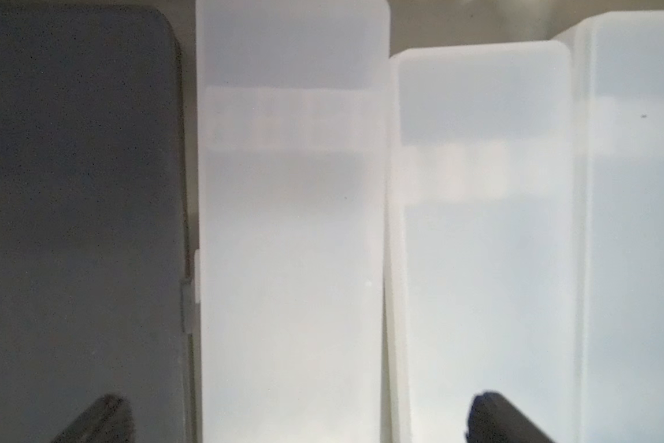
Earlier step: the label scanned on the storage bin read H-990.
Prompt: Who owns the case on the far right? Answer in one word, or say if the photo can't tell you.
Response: Unknown

Prompt: to reach the dark grey pencil case @ (71,181) the gripper should move how much each direction in its frame
In centimeters, please. Just the number. Count left and down and forward as positive.
Response: (7.4, -3.2, 5.6)

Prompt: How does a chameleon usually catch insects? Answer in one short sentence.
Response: It shoots out its long, sticky tongue to grab them.

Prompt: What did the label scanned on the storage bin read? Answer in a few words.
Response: It read H-990

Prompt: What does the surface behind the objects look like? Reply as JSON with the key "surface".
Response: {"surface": "plain greyish-brown"}

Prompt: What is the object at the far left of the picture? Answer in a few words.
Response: A dark grey plastic case

